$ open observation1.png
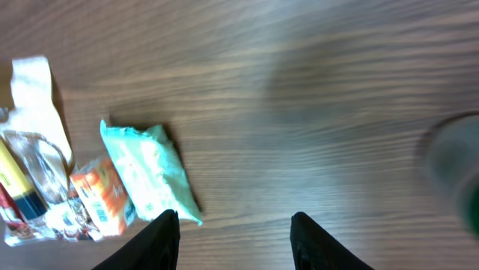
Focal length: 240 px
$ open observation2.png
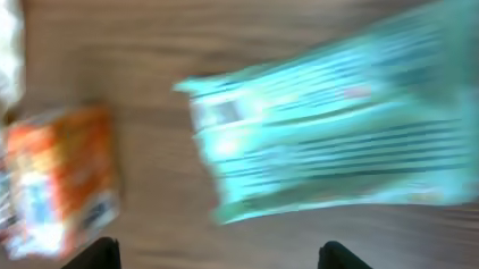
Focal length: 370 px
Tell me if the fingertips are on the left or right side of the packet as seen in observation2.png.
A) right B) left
B
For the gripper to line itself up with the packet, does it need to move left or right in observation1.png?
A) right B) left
B
